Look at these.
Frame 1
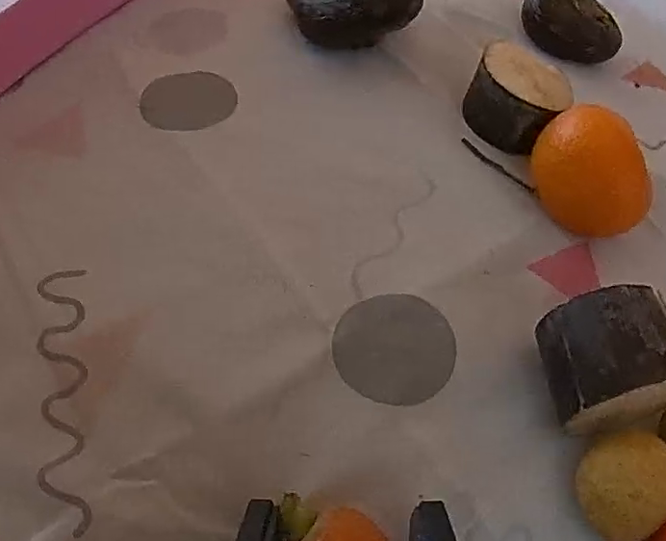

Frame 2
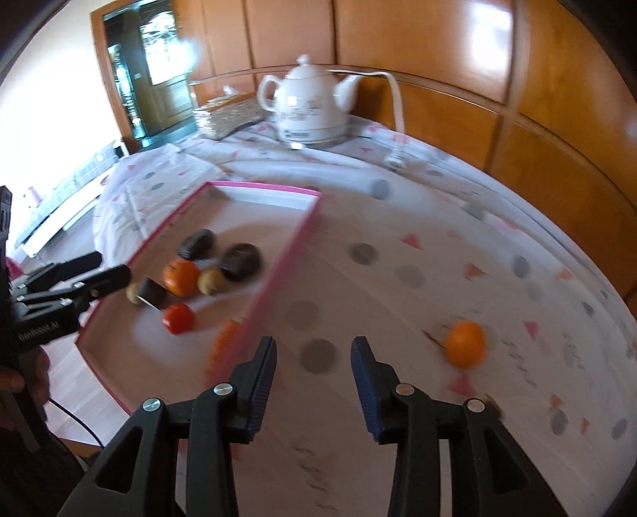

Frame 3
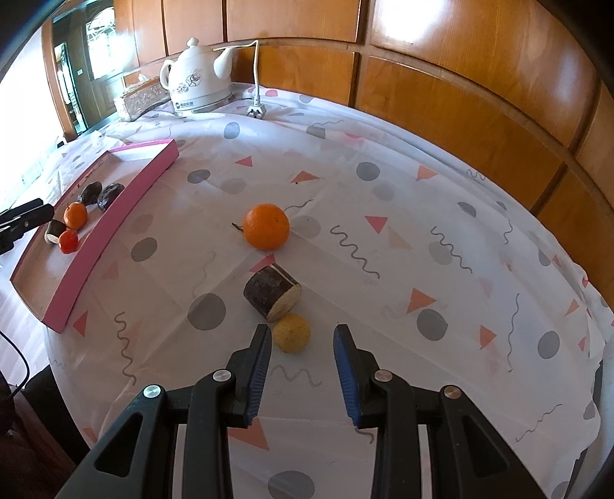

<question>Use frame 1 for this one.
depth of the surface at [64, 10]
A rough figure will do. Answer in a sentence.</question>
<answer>The distance from the camera to the surface at [64, 10] is 18 centimeters.</answer>
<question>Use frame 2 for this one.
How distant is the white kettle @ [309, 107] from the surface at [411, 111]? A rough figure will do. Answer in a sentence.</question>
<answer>The Euclidean distance from the surface at [411, 111] to the white kettle @ [309, 107] measures 19 centimeters.</answer>
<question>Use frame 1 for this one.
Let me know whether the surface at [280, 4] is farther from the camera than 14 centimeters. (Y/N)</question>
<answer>Y</answer>
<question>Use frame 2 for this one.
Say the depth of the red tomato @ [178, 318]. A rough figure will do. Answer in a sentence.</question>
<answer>Along the camera's viewing axis, the red tomato @ [178, 318] is 19 centimeters out.</answer>
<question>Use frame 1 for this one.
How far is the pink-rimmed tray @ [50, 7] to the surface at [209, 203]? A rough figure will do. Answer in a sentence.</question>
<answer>The estimated distance from the surface at [209, 203] to the pink-rimmed tray @ [50, 7] is 10 centimeters.</answer>
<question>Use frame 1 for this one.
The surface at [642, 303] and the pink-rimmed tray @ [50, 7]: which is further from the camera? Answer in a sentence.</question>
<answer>Checking the surface at [642, 303] against the pink-rimmed tray @ [50, 7], the farther from the camera turns out to be the pink-rimmed tray @ [50, 7].</answer>
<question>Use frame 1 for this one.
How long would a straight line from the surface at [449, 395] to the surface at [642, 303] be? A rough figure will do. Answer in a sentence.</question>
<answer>In the real scene, the surface at [449, 395] and the surface at [642, 303] are separated by 5 centimeters, point to point.</answer>
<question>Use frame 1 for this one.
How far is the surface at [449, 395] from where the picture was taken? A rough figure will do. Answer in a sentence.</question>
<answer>The distance between the lens and the surface at [449, 395] is 14 centimeters.</answer>
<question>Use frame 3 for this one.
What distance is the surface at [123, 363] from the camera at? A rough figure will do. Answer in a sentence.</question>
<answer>The camera sees the surface at [123, 363] at a depth of 14 centimeters.</answer>
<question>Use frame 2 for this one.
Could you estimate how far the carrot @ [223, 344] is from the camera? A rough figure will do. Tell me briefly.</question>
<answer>The carrot @ [223, 344] sits 18 centimeters from the camera.</answer>
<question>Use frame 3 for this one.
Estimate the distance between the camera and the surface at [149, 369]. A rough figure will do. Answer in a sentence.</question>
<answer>Along the camera's viewing axis, the surface at [149, 369] is 14 centimeters out.</answer>
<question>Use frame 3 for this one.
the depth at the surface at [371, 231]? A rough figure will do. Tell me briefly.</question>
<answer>The depth of the surface at [371, 231] is 23 centimeters.</answer>
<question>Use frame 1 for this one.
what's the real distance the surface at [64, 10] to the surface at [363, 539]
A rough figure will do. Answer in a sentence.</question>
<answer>The 3D distance between the surface at [64, 10] and the surface at [363, 539] comes to 19 centimeters.</answer>
